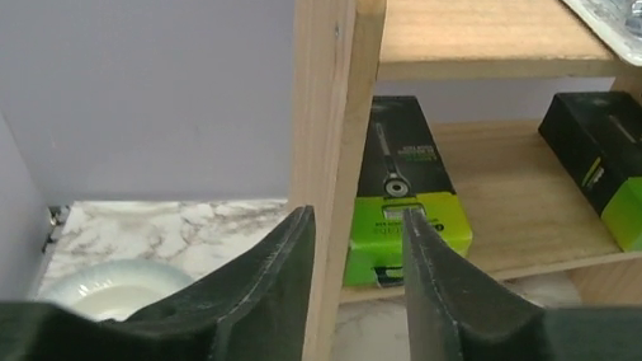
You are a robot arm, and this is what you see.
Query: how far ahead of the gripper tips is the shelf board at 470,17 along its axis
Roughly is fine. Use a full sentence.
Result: The remaining forward travel before the fingers are even with the shelf board at 470,17 is 17 cm.
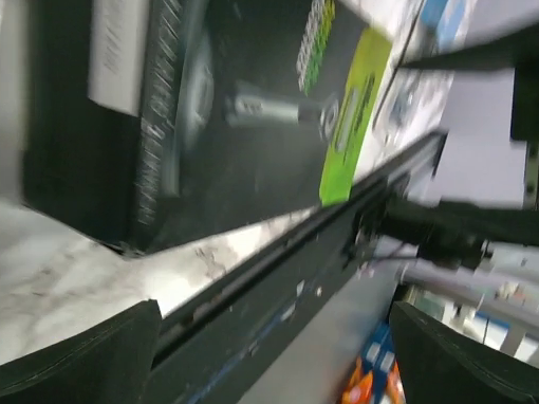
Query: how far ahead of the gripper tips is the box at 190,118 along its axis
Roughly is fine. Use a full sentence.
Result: The remaining forward travel before the fingers are even with the box at 190,118 is 3 cm.
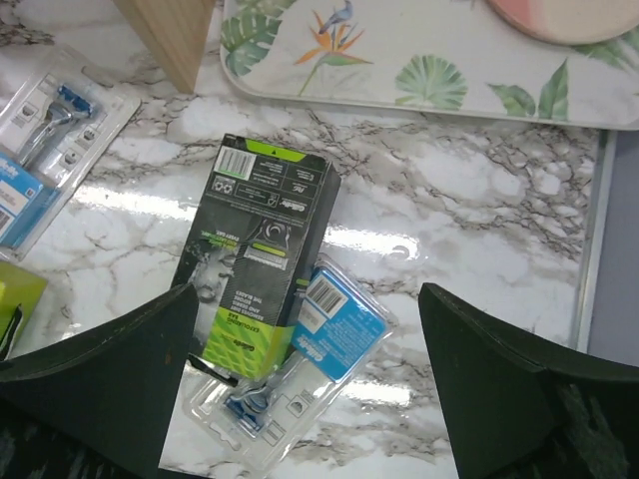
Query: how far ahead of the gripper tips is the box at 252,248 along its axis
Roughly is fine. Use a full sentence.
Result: The remaining forward travel before the fingers are even with the box at 252,248 is 11 cm.
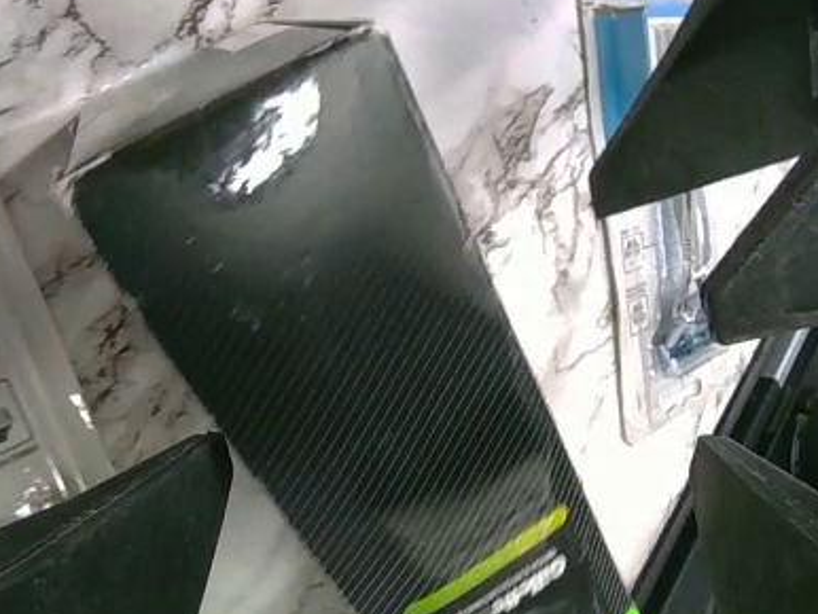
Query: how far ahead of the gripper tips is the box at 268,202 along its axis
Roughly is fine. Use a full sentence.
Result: The remaining forward travel before the fingers are even with the box at 268,202 is 2 cm.
